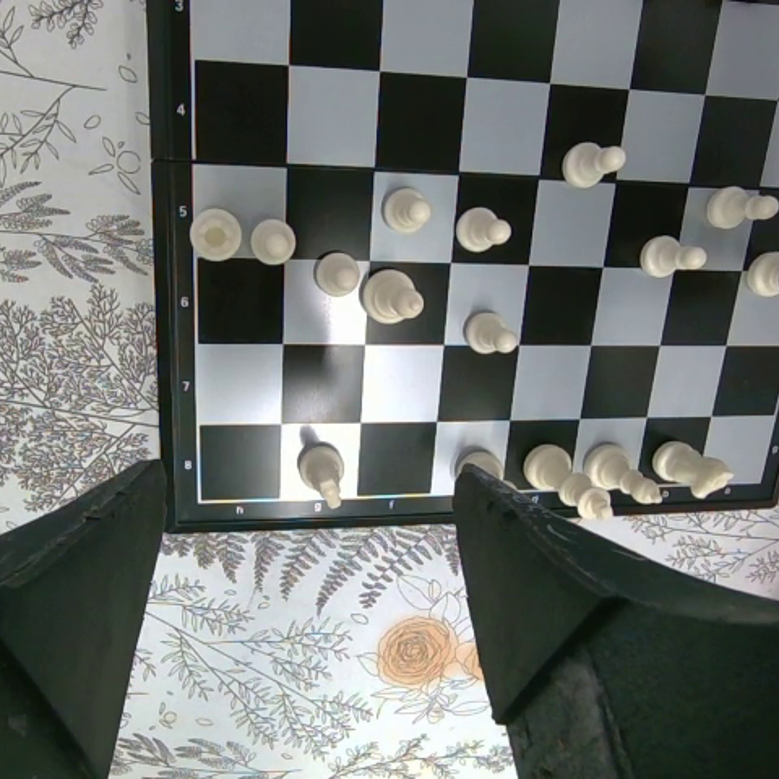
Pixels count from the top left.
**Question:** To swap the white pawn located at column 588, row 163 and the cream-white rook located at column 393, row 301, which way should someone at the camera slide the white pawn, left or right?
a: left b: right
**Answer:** a: left

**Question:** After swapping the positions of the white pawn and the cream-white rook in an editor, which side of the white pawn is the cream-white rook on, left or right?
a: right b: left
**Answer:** a: right

